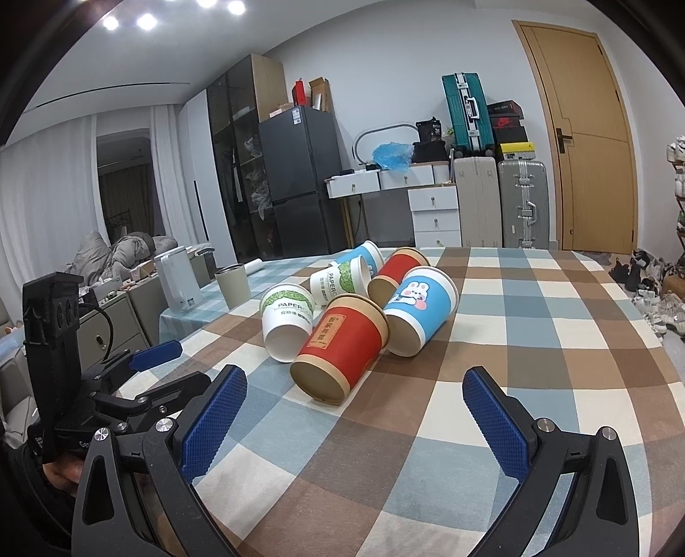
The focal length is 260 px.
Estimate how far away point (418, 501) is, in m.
0.126
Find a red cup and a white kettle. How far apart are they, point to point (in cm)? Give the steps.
Red cup: pixel (341, 349), depth ~ 21.9 cm
White kettle: pixel (178, 281), depth ~ 83.8 cm
Difference across the image ~ 66.4 cm
Depth difference = 83.8 - 21.9 = 61.9 cm
Straight-line distance = sqrt(difference across the image**2 + depth difference**2) = sqrt(66.4**2 + 61.9**2) = 90.8 cm
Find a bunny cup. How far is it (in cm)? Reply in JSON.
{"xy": [422, 311], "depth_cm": 26.2}
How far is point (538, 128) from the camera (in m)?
1.657
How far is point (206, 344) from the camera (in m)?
0.377
